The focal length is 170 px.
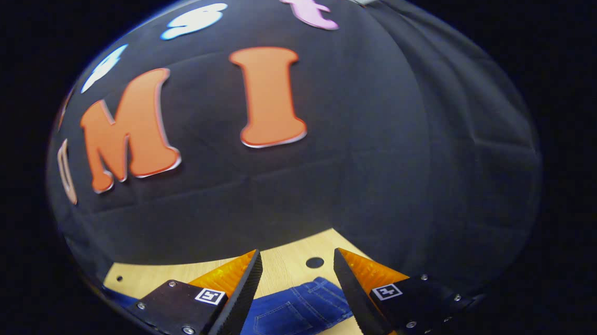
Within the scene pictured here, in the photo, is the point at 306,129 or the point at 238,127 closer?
the point at 238,127

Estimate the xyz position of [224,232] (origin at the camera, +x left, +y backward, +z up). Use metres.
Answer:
(0.206, -0.400, -0.203)

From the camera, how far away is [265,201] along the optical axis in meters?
0.417

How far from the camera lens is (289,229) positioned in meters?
0.478

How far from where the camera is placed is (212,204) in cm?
36.6

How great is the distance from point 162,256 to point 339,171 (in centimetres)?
67.1

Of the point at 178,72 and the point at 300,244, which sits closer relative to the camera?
the point at 178,72

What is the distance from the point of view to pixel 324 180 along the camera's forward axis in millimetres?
464

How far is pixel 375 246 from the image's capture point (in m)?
0.557

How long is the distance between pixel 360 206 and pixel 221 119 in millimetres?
528

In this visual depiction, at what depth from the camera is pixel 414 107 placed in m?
0.408

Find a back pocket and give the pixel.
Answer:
[284, 316]

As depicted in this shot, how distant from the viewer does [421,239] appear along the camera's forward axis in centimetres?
46.9

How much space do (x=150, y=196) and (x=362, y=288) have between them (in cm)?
47.0

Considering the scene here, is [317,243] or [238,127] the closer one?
[238,127]

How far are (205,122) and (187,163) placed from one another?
11.1 cm

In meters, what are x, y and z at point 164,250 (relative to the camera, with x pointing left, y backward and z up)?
(0.429, -0.337, -0.292)

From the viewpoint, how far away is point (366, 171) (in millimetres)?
505
